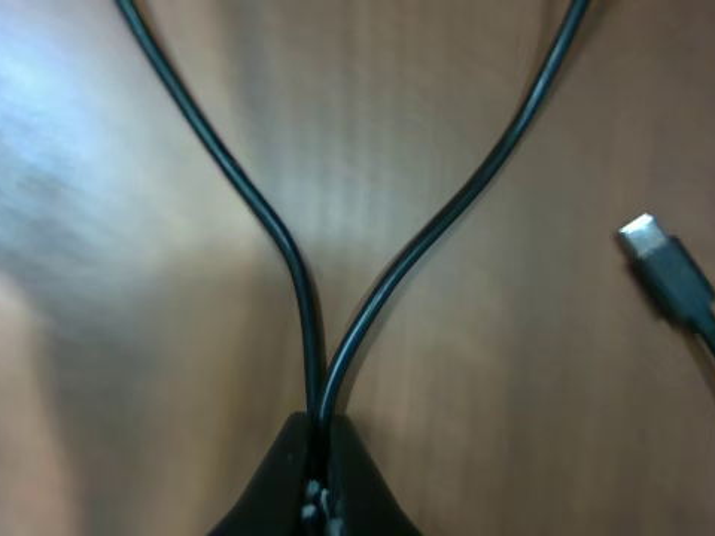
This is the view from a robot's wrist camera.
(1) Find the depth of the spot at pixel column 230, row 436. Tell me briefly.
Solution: Its depth is about 94 millimeters.
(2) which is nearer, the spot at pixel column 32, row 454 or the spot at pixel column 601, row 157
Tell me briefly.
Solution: the spot at pixel column 32, row 454
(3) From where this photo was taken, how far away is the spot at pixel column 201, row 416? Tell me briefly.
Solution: About 93 millimeters.
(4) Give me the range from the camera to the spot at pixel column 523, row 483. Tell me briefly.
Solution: The camera is 104 millimeters from the spot at pixel column 523, row 483.
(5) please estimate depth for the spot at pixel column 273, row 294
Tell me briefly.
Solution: Somewhere near 96 millimeters.
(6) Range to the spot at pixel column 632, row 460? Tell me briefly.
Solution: Close to 108 millimeters.
